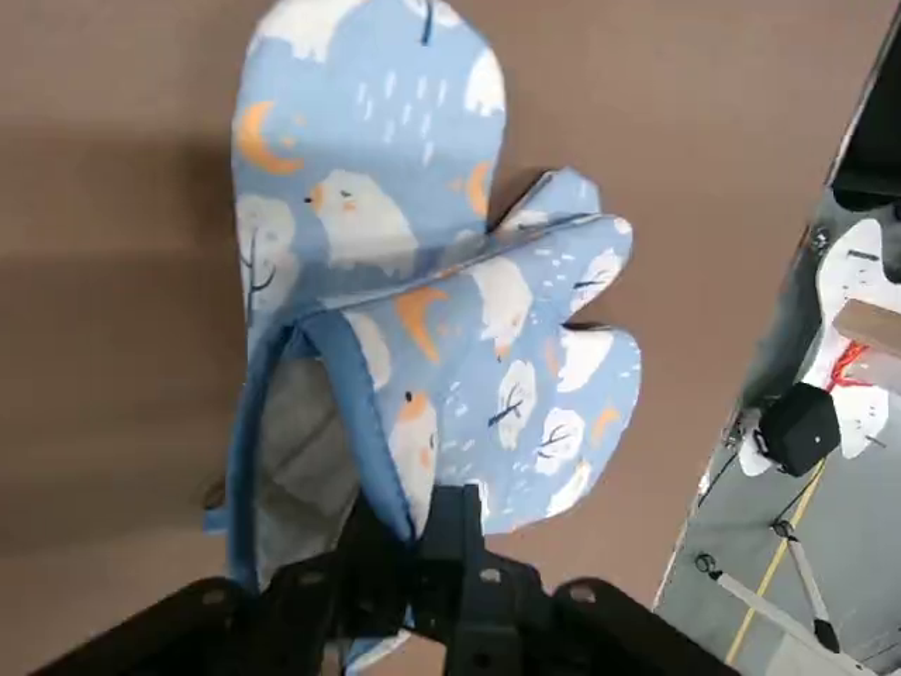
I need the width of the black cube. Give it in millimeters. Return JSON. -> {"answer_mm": 239}
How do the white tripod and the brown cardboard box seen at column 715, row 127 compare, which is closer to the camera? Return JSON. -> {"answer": "brown cardboard box"}
